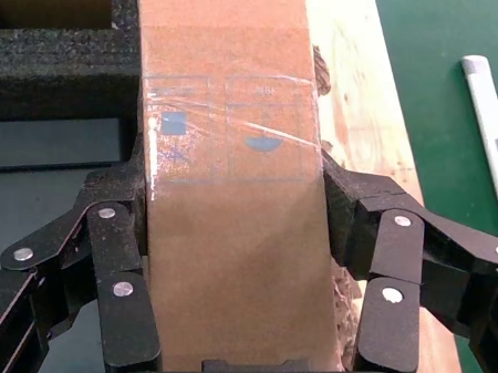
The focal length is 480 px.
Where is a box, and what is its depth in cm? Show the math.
Pixel: (231, 208)
Opposite edges: (147, 187), (321, 171)
Size in pixels = √((321 − 147)² + (187 − 171)²) = 175 px
Actual size ≈ 5.1 cm
Distance from the camera = focal length × actual size ÷ size in pixels = 480 × 5.1 ÷ 175 = 14.0 cm
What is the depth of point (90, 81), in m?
0.351
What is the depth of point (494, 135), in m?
1.200
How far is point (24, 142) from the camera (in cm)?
39.7
